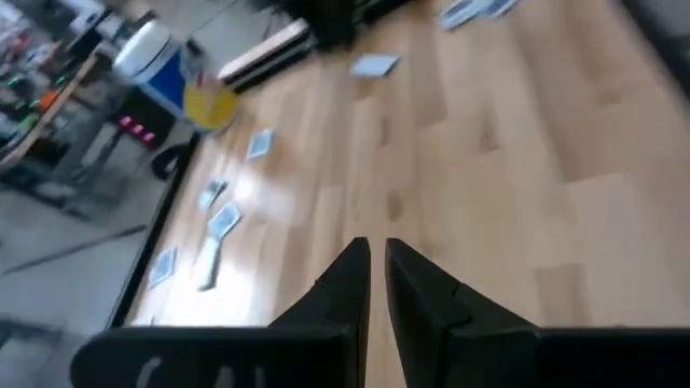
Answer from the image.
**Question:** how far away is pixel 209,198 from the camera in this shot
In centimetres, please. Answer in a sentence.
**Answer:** The picture puts pixel 209,198 at a depth of 60.1 centimetres.

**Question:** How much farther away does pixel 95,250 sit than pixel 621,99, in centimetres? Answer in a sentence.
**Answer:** The camera's distance to pixel 95,250 is greater than its distance to pixel 621,99 by 272.7 centimetres.

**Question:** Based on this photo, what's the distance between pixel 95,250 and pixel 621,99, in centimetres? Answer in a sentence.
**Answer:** Taking depth into account, pixel 95,250 and pixel 621,99 are 370.9 centimetres apart.

